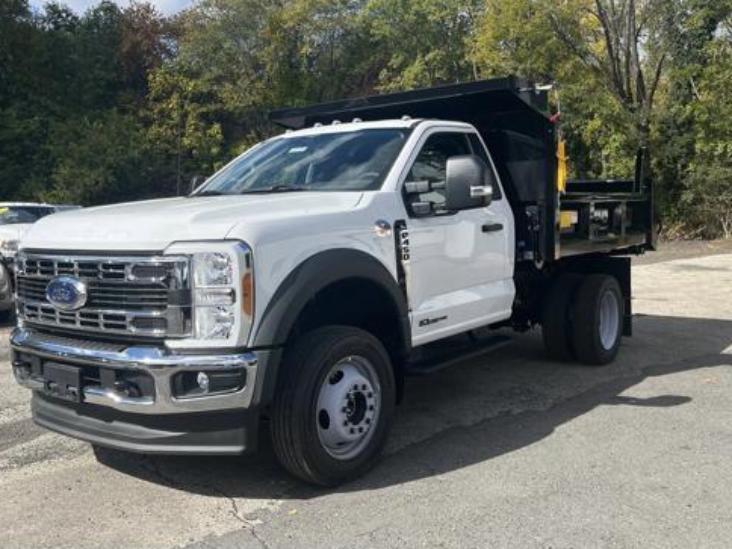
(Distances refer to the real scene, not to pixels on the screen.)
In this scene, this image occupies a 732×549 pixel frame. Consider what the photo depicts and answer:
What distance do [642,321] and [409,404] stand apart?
516 cm

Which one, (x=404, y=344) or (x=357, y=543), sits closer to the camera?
(x=357, y=543)

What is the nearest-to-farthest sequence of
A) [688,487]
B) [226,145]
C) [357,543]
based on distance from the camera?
1. [357,543]
2. [688,487]
3. [226,145]

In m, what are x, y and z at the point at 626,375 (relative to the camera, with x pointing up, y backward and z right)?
(-0.93, -6.87, 2.40)

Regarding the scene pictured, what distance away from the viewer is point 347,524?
12.2 feet

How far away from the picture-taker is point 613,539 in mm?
3525

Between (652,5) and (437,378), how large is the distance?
65.9ft

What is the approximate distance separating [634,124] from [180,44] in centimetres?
2765

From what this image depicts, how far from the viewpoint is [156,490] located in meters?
4.21

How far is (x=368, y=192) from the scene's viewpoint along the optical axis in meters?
4.63

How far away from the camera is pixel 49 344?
411cm

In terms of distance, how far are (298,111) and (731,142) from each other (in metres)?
19.9

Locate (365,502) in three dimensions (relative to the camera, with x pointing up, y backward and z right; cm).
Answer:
(-123, -399, -1)

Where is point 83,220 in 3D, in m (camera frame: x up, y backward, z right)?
(0.31, -4.18, -1.62)

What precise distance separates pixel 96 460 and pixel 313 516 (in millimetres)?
1720

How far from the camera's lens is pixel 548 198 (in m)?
6.13

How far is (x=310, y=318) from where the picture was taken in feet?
14.3

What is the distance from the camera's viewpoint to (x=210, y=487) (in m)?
4.25

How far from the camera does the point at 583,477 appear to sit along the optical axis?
4.33 meters

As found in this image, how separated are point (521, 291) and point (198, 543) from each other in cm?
393

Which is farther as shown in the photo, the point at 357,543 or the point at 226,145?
the point at 226,145

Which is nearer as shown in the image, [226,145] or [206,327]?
[206,327]

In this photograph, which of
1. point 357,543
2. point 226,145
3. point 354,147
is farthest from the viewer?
point 226,145
